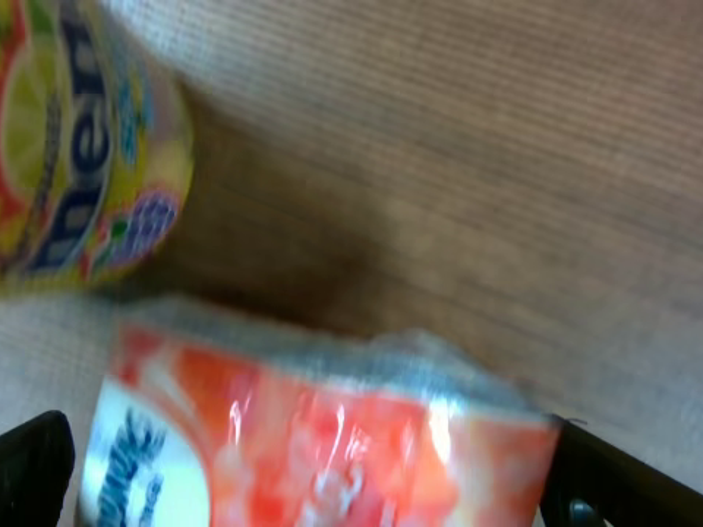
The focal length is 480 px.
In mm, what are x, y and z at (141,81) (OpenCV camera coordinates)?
(-33, -28, 71)

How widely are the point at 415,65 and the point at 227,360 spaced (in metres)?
0.072

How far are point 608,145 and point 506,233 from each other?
0.027m

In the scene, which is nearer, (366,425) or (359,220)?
(366,425)

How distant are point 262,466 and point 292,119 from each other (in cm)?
7.0

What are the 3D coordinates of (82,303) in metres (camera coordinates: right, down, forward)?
(-0.062, 0.009, 0.104)

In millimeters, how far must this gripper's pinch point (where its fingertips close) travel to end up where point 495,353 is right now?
44

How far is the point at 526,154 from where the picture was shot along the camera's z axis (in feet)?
0.336

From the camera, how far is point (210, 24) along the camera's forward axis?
0.102 meters

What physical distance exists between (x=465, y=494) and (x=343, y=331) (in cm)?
4.2

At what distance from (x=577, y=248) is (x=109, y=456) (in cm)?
9.6

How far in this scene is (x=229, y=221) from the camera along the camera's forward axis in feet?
0.338

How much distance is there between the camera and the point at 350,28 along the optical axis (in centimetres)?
10.2

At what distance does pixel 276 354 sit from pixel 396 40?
71 millimetres

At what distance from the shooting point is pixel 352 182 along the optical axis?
0.103 metres

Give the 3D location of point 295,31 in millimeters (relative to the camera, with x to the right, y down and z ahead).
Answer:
(-12, -50, 102)

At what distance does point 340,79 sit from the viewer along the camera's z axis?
0.102m

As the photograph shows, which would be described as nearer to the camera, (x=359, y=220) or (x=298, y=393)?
(x=298, y=393)

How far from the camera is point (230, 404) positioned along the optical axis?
0.071 m

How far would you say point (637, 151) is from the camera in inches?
4.04

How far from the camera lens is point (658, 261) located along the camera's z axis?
10.3cm

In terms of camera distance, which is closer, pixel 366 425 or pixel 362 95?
pixel 366 425

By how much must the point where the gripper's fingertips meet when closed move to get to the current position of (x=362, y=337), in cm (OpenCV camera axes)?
(1.2, -1.9, 0.9)

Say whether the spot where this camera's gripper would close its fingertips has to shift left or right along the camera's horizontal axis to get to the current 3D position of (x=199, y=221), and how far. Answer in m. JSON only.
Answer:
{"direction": "left", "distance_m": 0.024}
